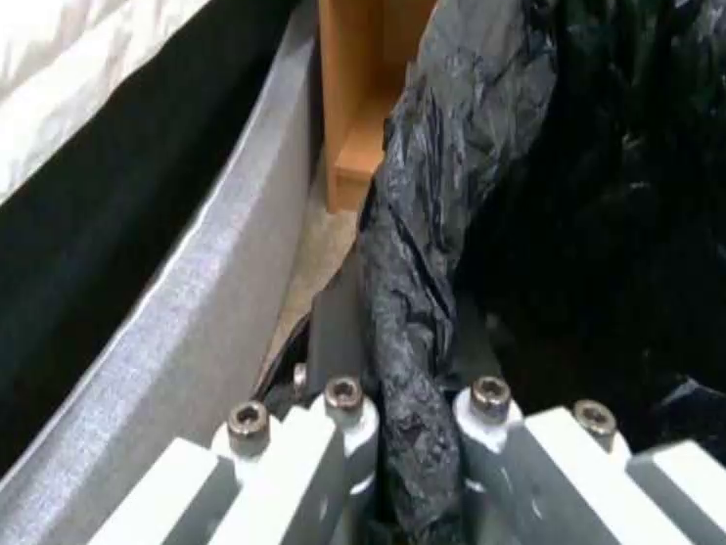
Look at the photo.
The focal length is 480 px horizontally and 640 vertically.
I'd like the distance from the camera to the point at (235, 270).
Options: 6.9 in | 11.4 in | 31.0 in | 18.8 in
18.8 in
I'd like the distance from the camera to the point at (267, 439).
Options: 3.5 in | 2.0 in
3.5 in
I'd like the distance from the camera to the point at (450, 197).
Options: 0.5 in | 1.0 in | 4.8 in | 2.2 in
4.8 in
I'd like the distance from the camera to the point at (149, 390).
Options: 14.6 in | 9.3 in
14.6 in
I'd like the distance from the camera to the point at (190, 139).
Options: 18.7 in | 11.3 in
18.7 in
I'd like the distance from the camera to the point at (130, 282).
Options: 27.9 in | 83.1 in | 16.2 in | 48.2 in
16.2 in
